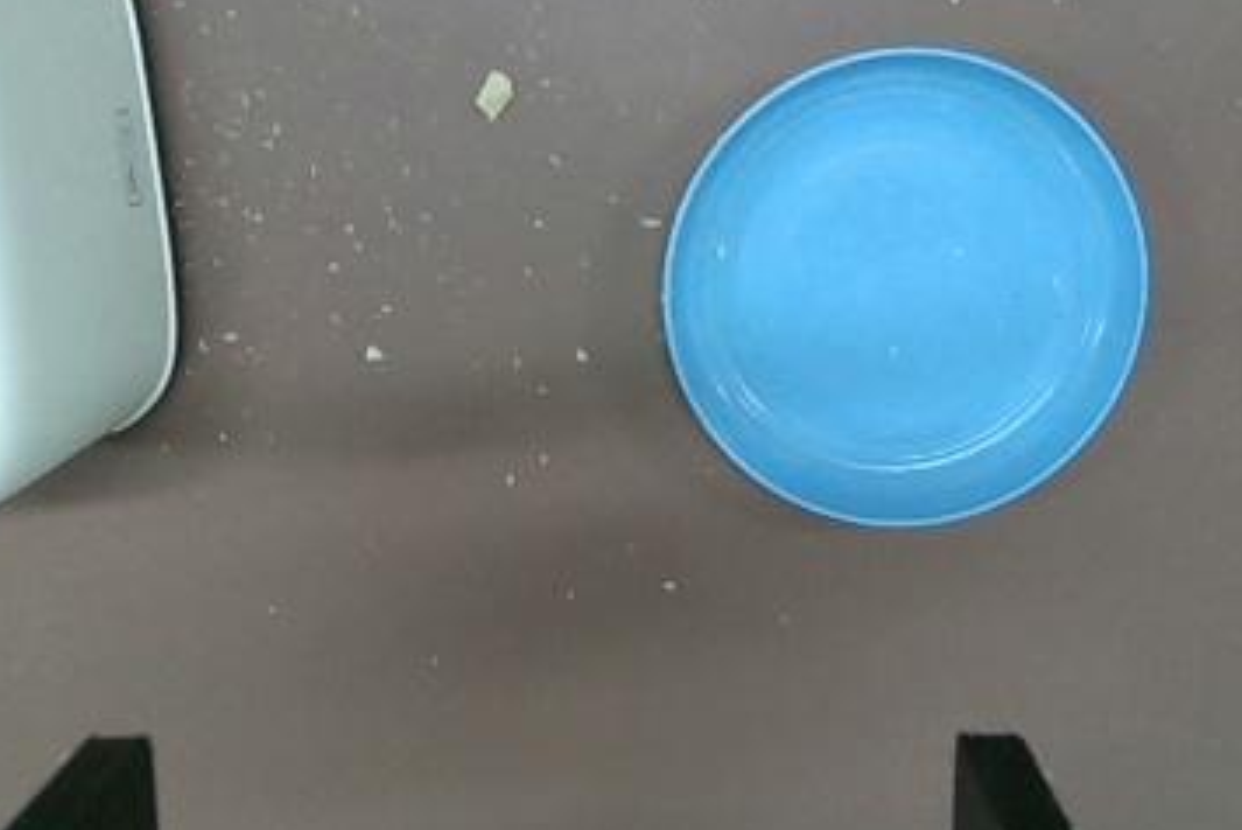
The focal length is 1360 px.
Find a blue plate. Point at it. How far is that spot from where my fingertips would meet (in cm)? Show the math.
Where the fingertips would meet: pixel (559, 763), depth ≈ 16.4 cm
Blue plate: pixel (907, 243), depth ≈ 57.1 cm
Ahead = object depth − fingertip depth = 57.1 − 16.4 = 40.7 cm
Right of the fingertips ≈ 12.1 cm
Down from the fingertips ≈ -6.5 cm
Straight-line distance = √(ahead² + right² + down²) = √(40.7² + 12.1² + (-6.5)²) = 43.0 cm
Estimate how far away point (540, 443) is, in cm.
58.9
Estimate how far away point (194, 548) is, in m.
0.60
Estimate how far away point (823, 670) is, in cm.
60.4
